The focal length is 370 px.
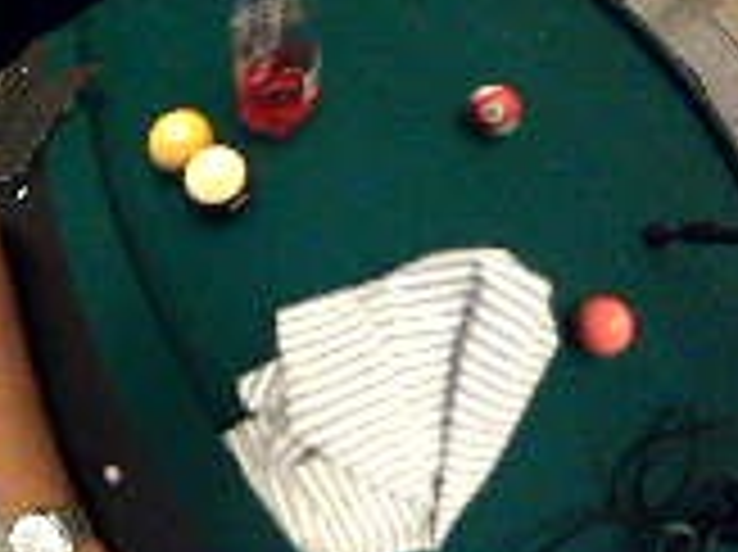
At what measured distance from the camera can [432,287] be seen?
0.295m

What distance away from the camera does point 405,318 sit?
0.286 metres

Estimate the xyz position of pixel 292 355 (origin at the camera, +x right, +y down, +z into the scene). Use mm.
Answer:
(-58, 58, 269)

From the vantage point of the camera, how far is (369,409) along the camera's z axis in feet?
0.854

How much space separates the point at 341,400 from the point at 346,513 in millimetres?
90

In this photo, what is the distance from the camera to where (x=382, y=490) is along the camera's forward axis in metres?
0.247

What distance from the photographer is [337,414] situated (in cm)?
25.7

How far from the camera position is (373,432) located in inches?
10.08

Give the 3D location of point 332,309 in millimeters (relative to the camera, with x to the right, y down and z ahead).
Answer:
(-28, 26, 285)

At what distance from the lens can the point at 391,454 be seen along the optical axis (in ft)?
0.829

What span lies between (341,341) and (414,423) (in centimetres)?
8.3

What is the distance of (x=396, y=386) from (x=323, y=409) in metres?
0.057

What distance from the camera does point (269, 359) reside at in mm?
279

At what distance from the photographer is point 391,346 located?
27.9cm

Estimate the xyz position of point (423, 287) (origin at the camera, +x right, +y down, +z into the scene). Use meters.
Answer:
(0.043, 0.008, 0.295)
